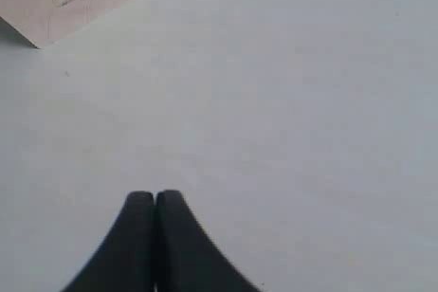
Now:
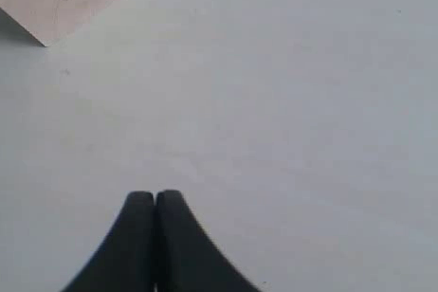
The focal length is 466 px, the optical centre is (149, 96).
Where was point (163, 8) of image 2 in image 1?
[157, 14]
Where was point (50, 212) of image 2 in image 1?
[43, 214]
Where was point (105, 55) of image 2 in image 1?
[99, 60]
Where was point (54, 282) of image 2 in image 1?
[45, 282]
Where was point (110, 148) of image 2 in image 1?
[102, 151]
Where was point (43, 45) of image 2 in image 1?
[37, 48]
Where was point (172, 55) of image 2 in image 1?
[164, 61]
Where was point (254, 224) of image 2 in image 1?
[241, 228]
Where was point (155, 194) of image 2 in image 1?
on the gripper
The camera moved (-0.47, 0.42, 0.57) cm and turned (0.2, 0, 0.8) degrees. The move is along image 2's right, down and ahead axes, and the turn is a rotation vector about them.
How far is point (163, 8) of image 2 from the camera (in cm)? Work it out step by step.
Match in image 1: (157, 14)
Lens distortion: small
With the camera's turn undone = (157, 14) rotated by (-0.2, 0, -0.8) degrees = (156, 16)
Shift in y = 16 - 8 = 8 px, too small to triangulate
Estimated depth ~ 29.5 cm
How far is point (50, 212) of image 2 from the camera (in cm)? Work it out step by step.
Match in image 1: (43, 214)
Lens distortion: small
With the camera's turn undone = (43, 214) rotated by (-0.2, 0, -0.8) degrees = (45, 217)
Shift in x = 45 - 50 = -5 px, too small to triangulate
Estimated depth ~ 27.5 cm
